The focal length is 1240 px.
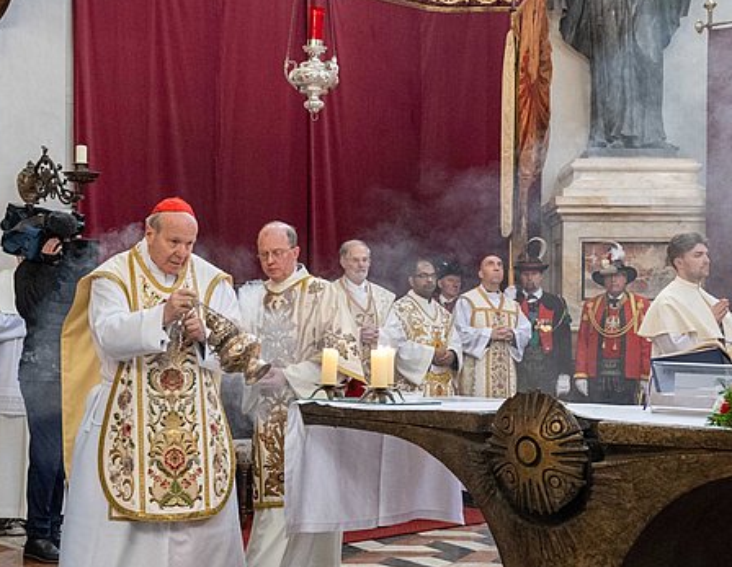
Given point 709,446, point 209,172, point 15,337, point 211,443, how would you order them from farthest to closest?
point 209,172 → point 15,337 → point 211,443 → point 709,446

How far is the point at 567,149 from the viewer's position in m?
11.0

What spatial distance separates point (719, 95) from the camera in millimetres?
10362

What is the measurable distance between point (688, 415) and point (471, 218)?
718 centimetres

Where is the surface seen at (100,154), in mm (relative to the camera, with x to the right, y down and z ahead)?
(-1823, -885, 8498)

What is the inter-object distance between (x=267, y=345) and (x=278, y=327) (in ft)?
0.33

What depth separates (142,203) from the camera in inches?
343

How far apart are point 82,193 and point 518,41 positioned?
3.50 metres

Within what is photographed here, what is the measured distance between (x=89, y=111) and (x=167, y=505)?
4.74m

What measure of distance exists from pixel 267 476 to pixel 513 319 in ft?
13.0

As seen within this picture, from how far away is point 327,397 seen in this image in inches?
166

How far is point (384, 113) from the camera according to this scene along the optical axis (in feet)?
34.2

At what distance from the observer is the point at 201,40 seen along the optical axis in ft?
30.1

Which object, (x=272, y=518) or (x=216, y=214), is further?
(x=216, y=214)

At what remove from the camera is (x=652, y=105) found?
10.4m

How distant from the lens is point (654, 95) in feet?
34.1

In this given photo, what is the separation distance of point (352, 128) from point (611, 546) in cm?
714

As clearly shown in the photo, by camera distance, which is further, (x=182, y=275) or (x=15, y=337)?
(x=15, y=337)

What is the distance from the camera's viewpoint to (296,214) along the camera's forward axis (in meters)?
9.71

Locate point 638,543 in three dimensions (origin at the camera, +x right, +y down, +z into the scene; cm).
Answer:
(74, 70, 334)

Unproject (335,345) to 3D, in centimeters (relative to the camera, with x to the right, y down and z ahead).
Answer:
(-13, 26, 523)

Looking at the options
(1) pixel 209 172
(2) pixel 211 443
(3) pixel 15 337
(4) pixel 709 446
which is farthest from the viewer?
(1) pixel 209 172

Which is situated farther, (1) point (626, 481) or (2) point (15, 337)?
(2) point (15, 337)
